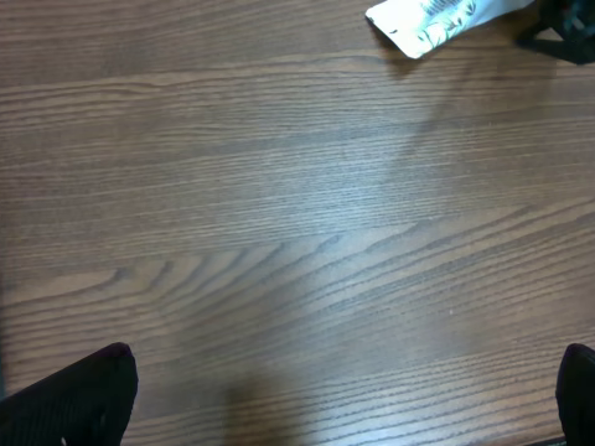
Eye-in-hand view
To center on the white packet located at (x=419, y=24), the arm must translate right.
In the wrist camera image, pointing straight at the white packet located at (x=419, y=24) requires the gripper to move up.
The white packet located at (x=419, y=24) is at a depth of 35.7 cm.
